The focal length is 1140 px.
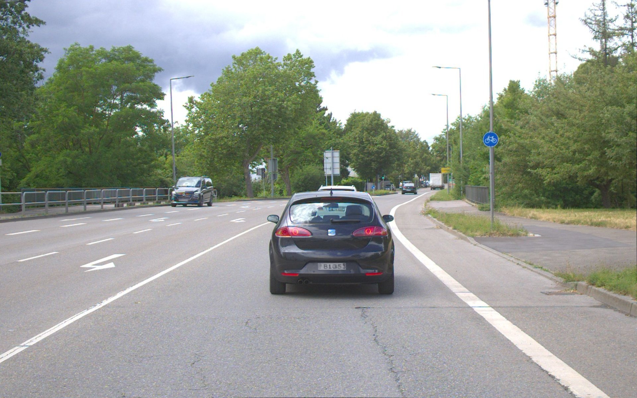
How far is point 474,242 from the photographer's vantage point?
30004 millimetres

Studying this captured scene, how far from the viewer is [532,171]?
174 feet

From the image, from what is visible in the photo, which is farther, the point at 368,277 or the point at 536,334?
the point at 368,277

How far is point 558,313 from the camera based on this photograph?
540 inches

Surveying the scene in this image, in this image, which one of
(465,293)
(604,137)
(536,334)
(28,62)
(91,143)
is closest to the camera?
(536,334)

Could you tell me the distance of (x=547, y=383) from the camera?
8.85 meters

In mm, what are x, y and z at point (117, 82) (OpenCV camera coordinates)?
(-13649, -7681, 78154)

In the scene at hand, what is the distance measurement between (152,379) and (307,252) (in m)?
5.97

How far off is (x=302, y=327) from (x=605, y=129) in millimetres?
33326

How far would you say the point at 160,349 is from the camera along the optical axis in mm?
10633

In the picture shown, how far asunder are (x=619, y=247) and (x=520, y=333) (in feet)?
46.8

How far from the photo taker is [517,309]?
14.1 meters

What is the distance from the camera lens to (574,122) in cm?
4342

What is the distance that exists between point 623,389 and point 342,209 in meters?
8.91

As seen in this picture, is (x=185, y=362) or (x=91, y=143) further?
(x=91, y=143)

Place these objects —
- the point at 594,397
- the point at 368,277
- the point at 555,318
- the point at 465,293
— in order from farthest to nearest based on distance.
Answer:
the point at 465,293, the point at 368,277, the point at 555,318, the point at 594,397

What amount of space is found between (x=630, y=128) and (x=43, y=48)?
1002 inches

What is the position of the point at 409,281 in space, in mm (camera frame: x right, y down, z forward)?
(1505, 1389, 18280)

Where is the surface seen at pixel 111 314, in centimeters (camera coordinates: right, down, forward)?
(-242, 140, 1346)

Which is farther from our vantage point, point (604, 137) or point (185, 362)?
point (604, 137)

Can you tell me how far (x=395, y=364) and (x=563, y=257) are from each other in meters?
14.0

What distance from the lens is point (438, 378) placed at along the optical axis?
903 centimetres

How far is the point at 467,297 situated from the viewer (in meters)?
15.8
